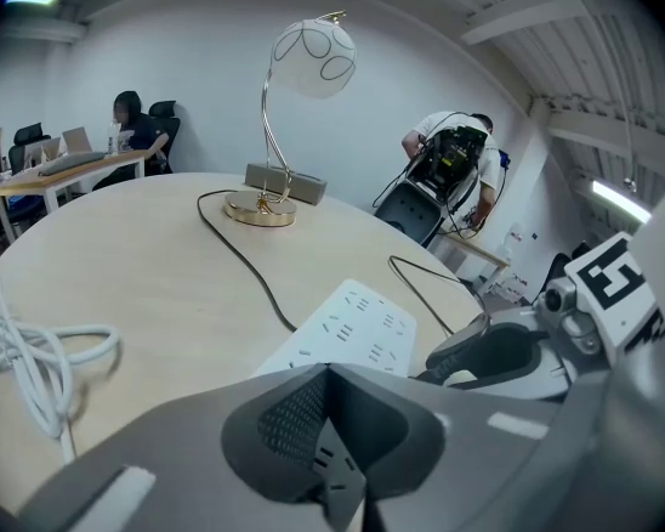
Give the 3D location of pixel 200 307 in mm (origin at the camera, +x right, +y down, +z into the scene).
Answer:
(-113, 35, 135)

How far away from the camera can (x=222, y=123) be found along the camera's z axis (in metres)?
1.221

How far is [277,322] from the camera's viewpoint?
151 mm

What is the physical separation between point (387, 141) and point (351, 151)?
1.229ft

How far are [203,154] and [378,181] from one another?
1674 mm

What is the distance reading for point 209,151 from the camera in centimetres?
132.0

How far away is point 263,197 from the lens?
339mm

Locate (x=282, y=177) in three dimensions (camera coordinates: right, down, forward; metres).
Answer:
(-0.144, -0.255, 0.495)

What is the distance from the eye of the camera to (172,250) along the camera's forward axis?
0.586 feet

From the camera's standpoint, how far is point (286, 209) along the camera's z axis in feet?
1.121

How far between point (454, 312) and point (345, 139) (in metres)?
1.724

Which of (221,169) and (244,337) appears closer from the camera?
(244,337)

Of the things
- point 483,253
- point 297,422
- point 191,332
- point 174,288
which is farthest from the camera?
point 483,253

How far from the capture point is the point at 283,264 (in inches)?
8.98

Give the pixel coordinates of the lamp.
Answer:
(307,61)

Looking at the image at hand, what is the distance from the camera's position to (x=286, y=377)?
84mm

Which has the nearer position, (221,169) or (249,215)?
(249,215)

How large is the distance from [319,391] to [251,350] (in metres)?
0.063
